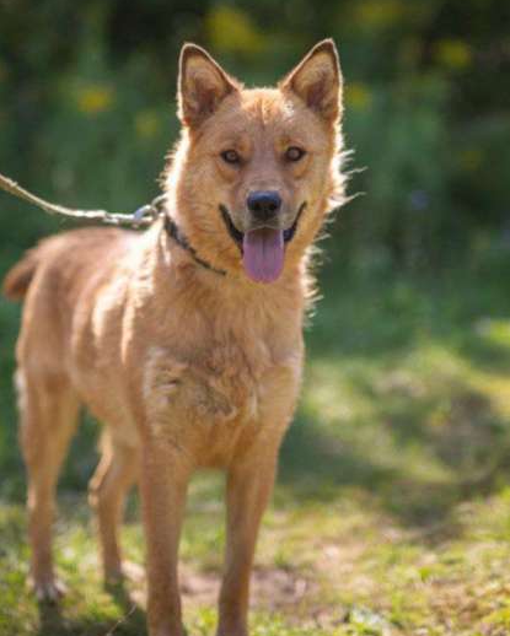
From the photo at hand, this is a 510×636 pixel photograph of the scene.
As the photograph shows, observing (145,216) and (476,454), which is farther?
(476,454)

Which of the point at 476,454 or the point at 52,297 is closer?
the point at 52,297

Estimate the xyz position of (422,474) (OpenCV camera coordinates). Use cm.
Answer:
(87, 82, 570)

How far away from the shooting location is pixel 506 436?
5.83m

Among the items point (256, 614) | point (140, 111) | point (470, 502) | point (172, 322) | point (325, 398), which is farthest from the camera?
point (140, 111)

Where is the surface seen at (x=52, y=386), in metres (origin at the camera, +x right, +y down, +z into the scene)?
(-0.88, 0.30, 4.65)

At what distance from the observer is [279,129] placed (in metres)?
3.77

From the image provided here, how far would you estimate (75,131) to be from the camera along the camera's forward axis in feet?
33.2

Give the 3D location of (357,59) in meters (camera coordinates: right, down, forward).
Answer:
(1.00, -2.53, 10.53)

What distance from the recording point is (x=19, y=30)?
11568mm

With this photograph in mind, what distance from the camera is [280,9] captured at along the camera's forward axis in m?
10.8

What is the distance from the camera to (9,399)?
6.46m

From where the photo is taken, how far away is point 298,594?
4.53m

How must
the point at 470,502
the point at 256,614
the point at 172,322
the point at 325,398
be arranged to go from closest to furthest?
1. the point at 172,322
2. the point at 256,614
3. the point at 470,502
4. the point at 325,398

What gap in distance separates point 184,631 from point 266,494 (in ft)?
2.16

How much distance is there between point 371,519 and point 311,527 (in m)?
0.29

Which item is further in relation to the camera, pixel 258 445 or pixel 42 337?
pixel 42 337

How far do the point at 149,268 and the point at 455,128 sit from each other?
23.8 feet

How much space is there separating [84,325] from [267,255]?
1.06 metres

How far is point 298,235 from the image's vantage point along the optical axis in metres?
3.77

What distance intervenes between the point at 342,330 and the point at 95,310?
3.71 m

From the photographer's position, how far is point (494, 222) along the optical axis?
997 centimetres

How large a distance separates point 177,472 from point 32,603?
1.07 metres
